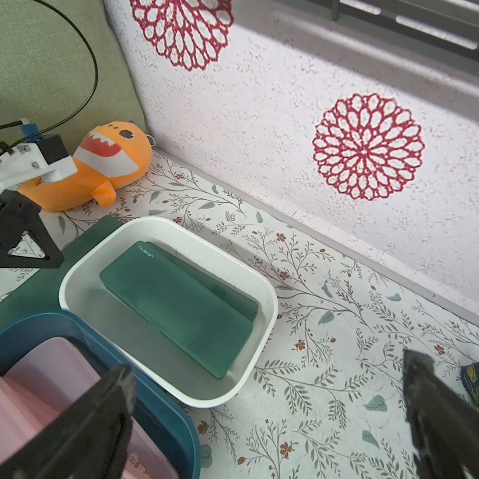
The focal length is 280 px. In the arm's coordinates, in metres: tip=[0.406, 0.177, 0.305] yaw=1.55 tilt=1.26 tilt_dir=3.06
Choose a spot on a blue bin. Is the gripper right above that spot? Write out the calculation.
Blue bin: pixel (46, 325)
Spot straight below the gripper: below the picture
Error right in the picture ≈ -0.216 m
Error up in the picture ≈ 0.116 m
Picture right, in the arm's axes = (cos(yaw), sin(yaw)) = (cos(1.55), sin(1.55)) = (0.021, 1.000)
Picture up, in the arm's axes = (-sin(yaw), cos(yaw)) = (-1.000, 0.021)
Move = error right × picture right + error up × picture up = -0.216 × (0.021, 1.000) + 0.116 × (-1.000, 0.021) = (-0.121, -0.214) m
Goal = tip + move = (0.406, 0.177) + (-0.121, -0.214) = (0.285, -0.037) m
Length of the move = √((-0.121)² + (-0.214)²) = 0.246 m
Lined up (within 0.02 m)? 0.246 ≥ 0.02, so no
